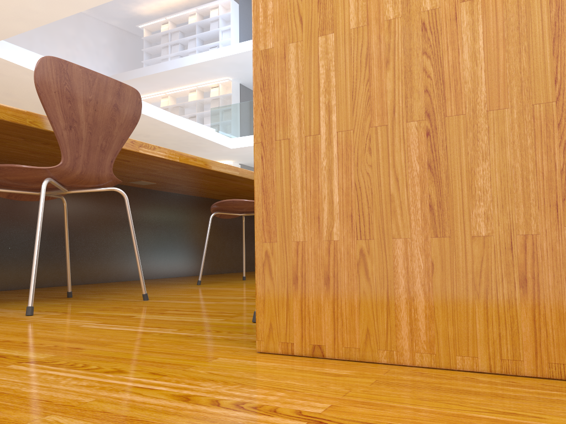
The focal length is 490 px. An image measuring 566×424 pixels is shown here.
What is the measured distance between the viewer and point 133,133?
928 centimetres

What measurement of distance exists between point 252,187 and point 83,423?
264 cm

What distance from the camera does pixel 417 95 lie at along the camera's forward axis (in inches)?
24.8

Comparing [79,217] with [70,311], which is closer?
[70,311]

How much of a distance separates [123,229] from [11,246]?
68 centimetres

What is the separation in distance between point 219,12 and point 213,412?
504 inches

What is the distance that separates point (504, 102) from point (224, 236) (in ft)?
10.6

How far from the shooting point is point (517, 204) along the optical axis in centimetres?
57

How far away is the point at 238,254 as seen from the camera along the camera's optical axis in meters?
3.89

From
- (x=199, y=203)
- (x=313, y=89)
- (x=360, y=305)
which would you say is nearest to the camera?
(x=360, y=305)

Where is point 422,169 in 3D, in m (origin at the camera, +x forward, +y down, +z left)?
(0.62, -0.05, -0.18)

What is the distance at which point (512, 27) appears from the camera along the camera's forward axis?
58cm

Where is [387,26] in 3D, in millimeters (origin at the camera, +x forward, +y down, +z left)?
(656, -248, -140)

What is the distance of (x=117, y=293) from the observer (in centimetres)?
192

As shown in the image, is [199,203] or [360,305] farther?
[199,203]

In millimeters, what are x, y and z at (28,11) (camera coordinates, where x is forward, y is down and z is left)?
(5300, -2173, 2752)

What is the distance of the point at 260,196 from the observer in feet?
2.40

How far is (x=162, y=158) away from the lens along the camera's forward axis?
2.09m

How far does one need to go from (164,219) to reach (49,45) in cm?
1113

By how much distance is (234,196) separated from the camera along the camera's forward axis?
349 centimetres

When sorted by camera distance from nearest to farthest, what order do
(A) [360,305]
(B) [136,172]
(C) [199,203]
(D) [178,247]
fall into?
1. (A) [360,305]
2. (B) [136,172]
3. (D) [178,247]
4. (C) [199,203]

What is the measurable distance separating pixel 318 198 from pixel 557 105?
31cm

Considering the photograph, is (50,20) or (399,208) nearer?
(399,208)
